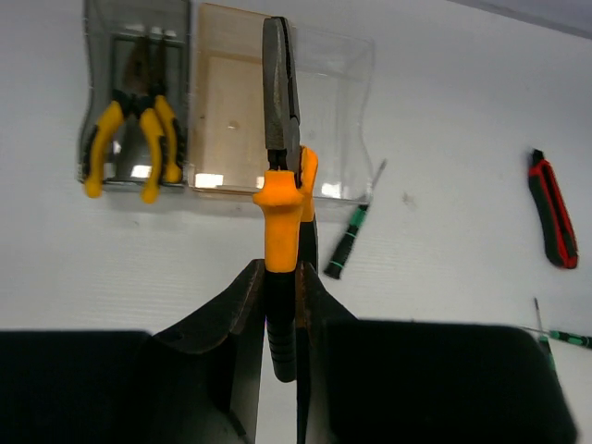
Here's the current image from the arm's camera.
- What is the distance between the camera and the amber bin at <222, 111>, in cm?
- 36.2cm
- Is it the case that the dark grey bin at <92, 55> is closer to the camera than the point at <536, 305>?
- yes
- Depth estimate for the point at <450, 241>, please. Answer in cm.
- 42.2cm
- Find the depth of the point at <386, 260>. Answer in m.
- 0.398m
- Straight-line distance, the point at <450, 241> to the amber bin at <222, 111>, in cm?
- 29.5cm
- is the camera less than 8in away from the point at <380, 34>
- no
